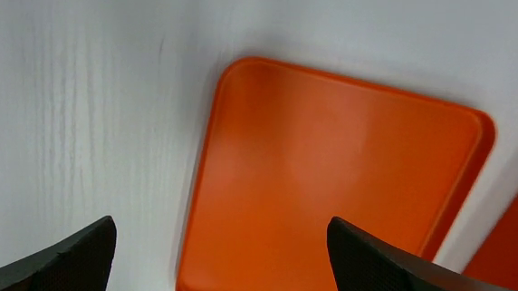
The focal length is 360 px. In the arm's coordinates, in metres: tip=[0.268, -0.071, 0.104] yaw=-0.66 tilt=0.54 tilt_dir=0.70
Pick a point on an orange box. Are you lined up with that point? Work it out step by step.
Orange box: pixel (307, 146)
Where the gripper would land: (205, 168)
Offset right in the picture ≈ 0.066 m
Offset up in the picture ≈ 0.013 m
Picture right, in the arm's axes = (cos(yaw), sin(yaw)) = (cos(-0.66), sin(-0.66)) = (0.790, -0.613)
Picture up, in the arm's axes = (-sin(yaw), cos(yaw)) = (0.613, 0.790)
Move = offset right × picture right + offset up × picture up = 0.066 × (0.790, -0.613) + 0.013 × (0.613, 0.790) = (0.060, -0.030) m
Goal = tip + move = (0.268, -0.071) + (0.060, -0.030) = (0.328, -0.101) m
Length of the move = √(0.060² + (-0.030)²) = 0.067 m
Lined up (within 0.02 m)? 0.067 ≥ 0.02, so no
